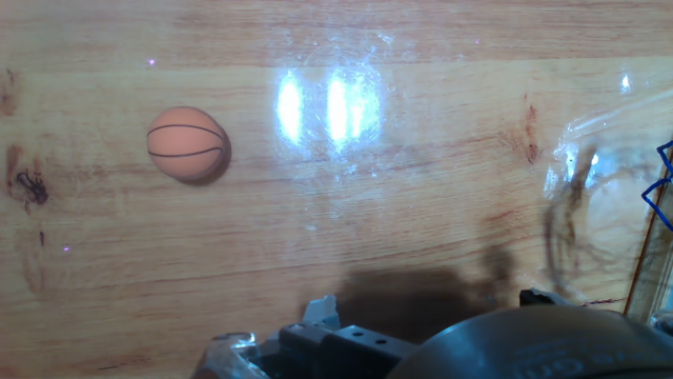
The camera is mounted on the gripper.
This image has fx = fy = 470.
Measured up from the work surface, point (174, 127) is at 59 millimeters.
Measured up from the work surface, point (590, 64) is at 0 millimeters.
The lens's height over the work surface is 427 millimeters.
